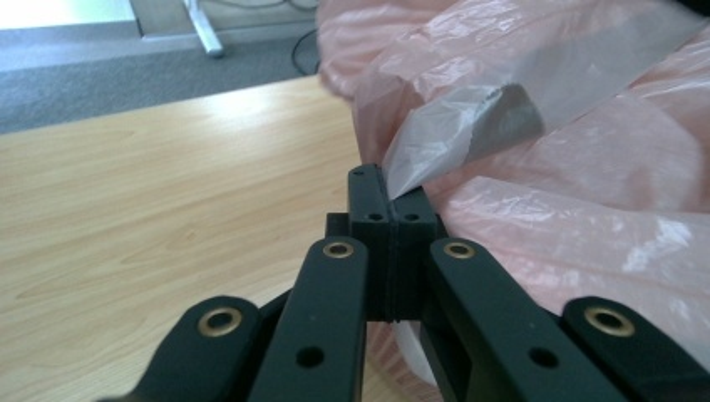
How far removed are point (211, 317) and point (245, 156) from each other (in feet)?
1.274

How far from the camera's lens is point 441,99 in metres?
0.109

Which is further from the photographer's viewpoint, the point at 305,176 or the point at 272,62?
the point at 272,62

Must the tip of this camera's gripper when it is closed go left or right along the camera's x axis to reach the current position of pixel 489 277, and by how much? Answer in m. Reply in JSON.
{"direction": "right", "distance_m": 0.021}

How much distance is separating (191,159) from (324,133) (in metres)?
0.165

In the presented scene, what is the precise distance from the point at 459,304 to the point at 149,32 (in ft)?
6.136

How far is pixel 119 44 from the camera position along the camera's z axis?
1.470m

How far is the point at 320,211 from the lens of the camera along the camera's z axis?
1.313 ft

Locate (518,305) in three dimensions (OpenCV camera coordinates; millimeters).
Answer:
(27, 18, 61)

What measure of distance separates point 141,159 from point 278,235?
0.178 m

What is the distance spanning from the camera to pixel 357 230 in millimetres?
86

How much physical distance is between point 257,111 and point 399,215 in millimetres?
434

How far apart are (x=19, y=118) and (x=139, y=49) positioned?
0.514 m

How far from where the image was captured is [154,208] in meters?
0.365

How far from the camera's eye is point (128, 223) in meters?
0.350

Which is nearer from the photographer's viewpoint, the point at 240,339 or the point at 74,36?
the point at 240,339

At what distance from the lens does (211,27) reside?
1.601 meters

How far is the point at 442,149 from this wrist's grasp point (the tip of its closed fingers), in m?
0.023

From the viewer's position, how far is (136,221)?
13.86 inches

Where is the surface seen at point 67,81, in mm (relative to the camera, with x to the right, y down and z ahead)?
(-1031, -430, 1293)

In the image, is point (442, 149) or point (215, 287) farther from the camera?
point (215, 287)

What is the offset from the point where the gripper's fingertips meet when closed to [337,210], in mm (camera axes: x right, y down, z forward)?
(-24, 15, 297)

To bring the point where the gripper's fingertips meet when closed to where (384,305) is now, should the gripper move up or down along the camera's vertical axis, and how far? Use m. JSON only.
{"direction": "down", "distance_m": 0.031}

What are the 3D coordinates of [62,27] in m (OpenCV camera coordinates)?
(-1.098, -0.652, 1.356)

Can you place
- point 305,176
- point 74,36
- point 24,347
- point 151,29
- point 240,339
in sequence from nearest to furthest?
point 240,339
point 24,347
point 305,176
point 74,36
point 151,29

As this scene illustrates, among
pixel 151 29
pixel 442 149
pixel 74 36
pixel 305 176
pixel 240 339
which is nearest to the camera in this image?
pixel 240 339

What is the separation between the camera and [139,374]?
0.907ft
